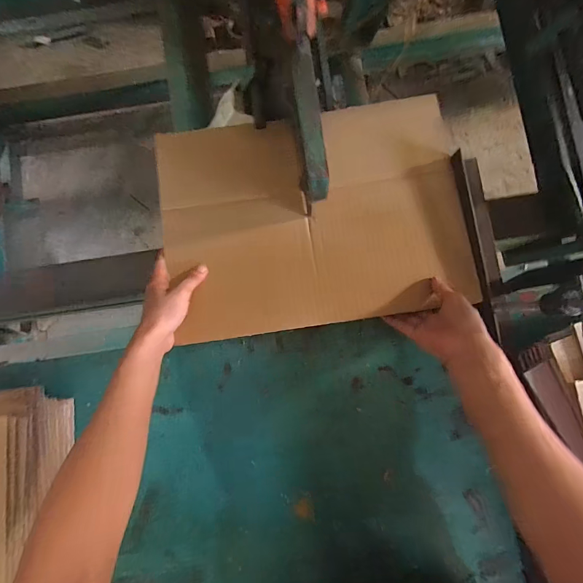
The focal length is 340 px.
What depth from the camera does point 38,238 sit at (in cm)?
135.4

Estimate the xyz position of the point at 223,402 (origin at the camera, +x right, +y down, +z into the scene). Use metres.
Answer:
(-0.101, 0.165, 0.516)

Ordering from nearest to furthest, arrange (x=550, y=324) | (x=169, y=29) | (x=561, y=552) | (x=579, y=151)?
1. (x=561, y=552)
2. (x=550, y=324)
3. (x=579, y=151)
4. (x=169, y=29)

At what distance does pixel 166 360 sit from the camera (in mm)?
507

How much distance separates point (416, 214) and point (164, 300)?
1.215 ft

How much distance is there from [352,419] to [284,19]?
52.3 cm

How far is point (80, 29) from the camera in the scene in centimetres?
140.4

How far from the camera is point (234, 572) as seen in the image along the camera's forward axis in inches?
19.47

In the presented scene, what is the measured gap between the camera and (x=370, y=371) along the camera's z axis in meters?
0.507

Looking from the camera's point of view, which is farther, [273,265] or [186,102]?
[186,102]

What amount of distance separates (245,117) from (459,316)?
15.99 inches

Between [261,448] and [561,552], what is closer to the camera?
[561,552]

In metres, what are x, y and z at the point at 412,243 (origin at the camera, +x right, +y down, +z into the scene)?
(0.174, -0.069, 0.495)

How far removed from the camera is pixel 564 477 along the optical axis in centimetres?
31.2

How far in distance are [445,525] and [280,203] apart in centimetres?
51.6

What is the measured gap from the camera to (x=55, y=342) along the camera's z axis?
1.355 meters

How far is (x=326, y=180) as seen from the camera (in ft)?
1.343

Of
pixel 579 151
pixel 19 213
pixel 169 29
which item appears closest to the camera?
pixel 579 151

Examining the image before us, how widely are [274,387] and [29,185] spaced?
143.9 cm

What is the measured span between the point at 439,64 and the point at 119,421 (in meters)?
1.595

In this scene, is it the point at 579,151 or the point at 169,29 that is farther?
the point at 169,29

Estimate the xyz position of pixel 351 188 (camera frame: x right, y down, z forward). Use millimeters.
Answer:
(89, -153, 509)

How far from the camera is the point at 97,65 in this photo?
4.952ft
